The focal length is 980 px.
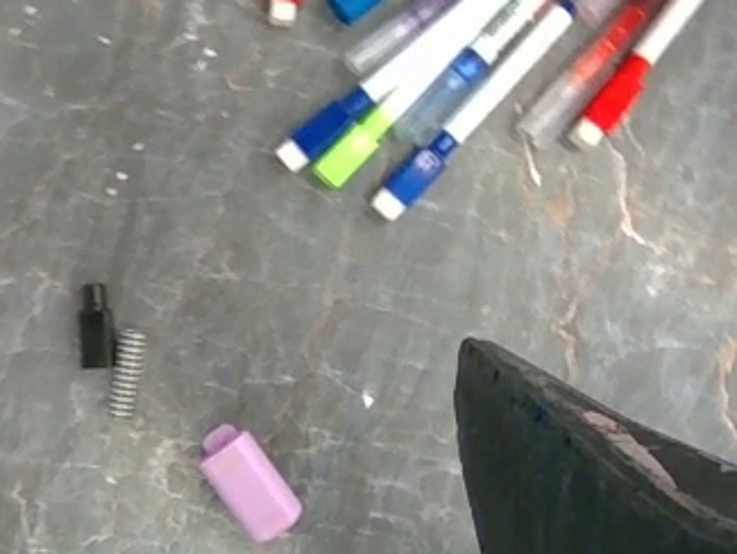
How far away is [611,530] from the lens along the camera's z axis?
0.101 metres

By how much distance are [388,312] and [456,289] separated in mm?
28

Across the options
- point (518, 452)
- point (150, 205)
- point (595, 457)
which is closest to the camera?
point (595, 457)

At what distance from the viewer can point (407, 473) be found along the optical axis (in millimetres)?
401

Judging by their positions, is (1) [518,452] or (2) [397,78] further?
(2) [397,78]

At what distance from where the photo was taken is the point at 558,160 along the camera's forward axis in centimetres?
40.8

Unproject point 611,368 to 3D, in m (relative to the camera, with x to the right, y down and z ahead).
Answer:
(0.092, 0.036, 0.412)

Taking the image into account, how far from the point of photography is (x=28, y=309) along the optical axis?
0.377 metres

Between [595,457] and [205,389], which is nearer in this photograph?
[595,457]

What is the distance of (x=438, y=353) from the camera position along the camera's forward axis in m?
0.402

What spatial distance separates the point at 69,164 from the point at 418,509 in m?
0.195

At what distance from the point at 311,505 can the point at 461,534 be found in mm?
60

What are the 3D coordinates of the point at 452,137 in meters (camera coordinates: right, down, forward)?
(0.031, -0.054, 0.392)

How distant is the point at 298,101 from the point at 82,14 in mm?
94

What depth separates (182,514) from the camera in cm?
38.8

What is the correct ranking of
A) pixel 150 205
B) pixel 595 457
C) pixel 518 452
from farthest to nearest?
1. pixel 150 205
2. pixel 518 452
3. pixel 595 457

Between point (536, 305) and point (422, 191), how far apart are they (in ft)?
0.212

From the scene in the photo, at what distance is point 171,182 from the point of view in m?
0.385

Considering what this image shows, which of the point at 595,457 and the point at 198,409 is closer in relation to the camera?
the point at 595,457

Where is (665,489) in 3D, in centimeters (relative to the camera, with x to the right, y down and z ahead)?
(2.6, 1.9, 9.6)

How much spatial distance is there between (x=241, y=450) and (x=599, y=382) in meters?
0.144

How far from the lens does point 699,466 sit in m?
0.103

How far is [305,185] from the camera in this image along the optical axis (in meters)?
0.393
